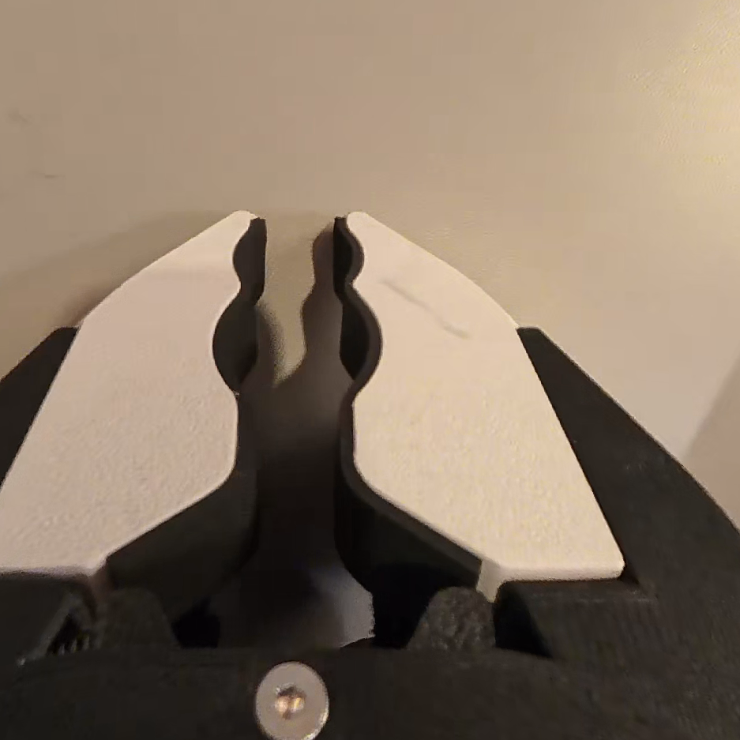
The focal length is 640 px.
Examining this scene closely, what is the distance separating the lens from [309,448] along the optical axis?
14.4 cm

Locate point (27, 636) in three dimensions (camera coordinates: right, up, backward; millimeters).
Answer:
(-32, -24, -60)

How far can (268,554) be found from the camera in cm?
14.3

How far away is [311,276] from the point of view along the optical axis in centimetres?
14.4

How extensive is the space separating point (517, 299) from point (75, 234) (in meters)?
0.10

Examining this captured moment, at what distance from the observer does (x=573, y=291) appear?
150 millimetres

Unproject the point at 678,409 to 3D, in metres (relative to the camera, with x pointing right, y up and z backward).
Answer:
(0.066, -0.007, -0.152)

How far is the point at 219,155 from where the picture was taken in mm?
142

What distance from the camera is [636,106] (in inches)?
5.97

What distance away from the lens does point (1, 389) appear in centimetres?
8.1

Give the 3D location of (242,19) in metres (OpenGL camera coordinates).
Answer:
(-0.032, 0.087, -0.142)

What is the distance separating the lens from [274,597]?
0.468ft

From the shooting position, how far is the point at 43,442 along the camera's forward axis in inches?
2.97
